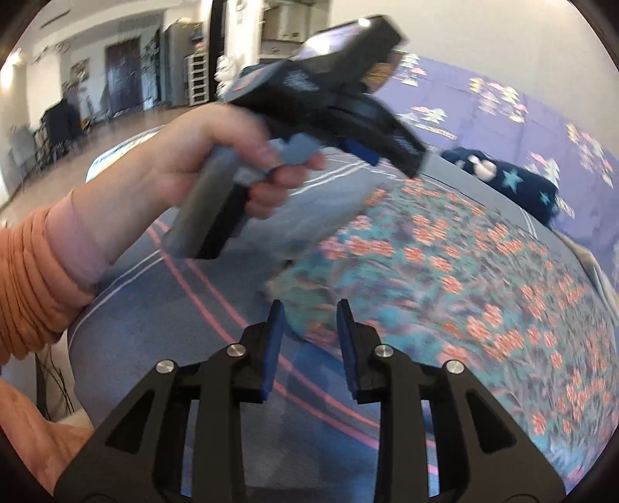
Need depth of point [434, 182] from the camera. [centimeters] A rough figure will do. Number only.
32

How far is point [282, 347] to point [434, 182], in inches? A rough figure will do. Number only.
13

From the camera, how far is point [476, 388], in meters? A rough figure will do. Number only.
0.05

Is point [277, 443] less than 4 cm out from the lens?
No

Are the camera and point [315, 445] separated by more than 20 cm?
No

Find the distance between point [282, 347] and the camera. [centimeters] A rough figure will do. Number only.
13

